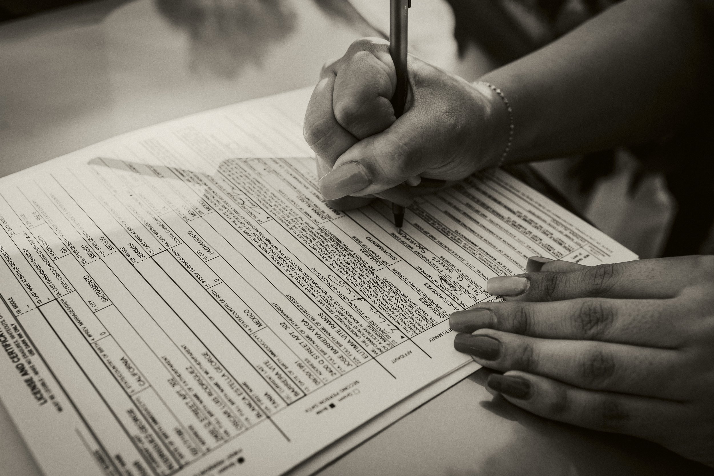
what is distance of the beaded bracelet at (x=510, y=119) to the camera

approximately 15.1in

